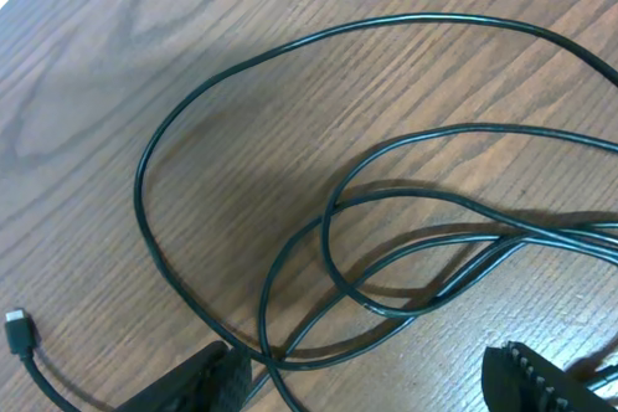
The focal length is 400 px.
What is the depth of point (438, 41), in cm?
23.8
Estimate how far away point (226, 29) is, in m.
0.26
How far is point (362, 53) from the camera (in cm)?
24.3
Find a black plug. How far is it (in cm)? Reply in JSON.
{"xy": [21, 336], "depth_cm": 24.0}
